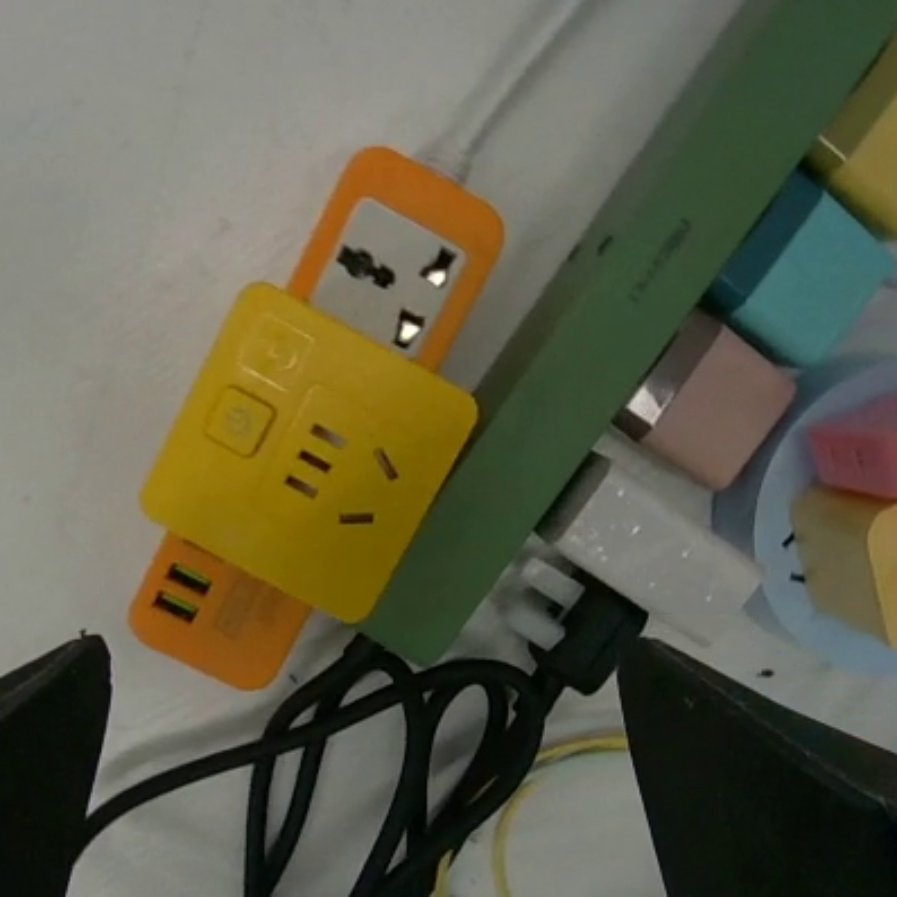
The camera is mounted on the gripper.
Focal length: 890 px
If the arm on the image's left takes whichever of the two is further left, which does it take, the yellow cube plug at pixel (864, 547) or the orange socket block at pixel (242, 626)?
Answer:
the orange socket block
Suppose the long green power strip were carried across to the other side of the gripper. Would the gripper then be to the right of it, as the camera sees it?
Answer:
yes
